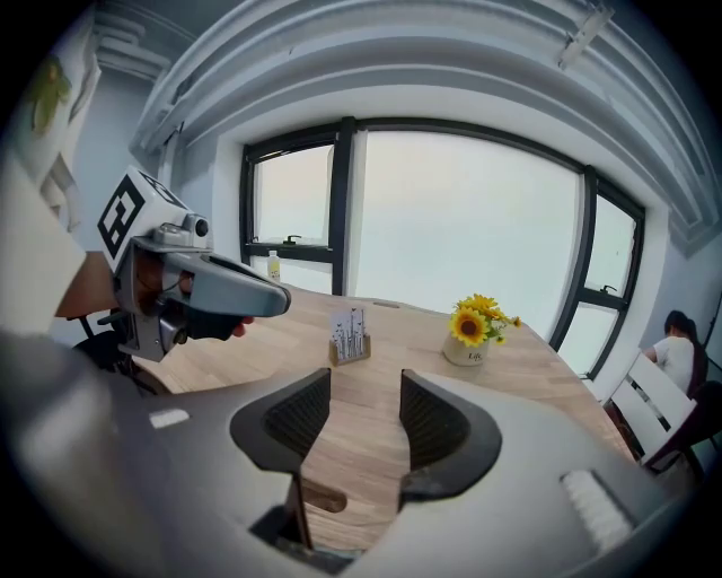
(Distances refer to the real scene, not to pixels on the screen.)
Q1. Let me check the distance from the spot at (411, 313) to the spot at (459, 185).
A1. Roughly 80.4 centimetres in a straight line.

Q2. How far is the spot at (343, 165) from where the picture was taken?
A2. 90.4 centimetres, roughly.

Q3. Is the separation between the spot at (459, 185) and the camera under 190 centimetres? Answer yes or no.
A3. Yes

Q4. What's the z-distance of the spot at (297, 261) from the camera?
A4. The camera is 121.0 centimetres from the spot at (297, 261).

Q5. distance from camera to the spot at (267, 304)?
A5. Close to 12.6 centimetres.

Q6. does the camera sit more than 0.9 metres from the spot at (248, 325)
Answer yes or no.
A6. No

